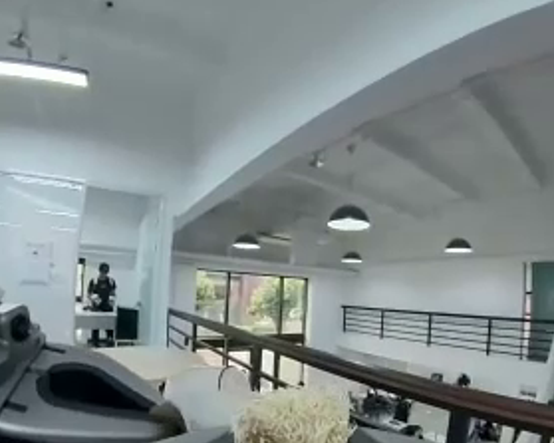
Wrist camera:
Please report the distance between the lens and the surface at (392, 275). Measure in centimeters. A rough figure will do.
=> 733
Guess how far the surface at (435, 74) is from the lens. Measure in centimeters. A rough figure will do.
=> 108
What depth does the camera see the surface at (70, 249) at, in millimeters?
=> 2991
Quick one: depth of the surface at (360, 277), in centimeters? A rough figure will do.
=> 812
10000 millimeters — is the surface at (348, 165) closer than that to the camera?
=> yes
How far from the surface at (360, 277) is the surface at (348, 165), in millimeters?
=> 4116
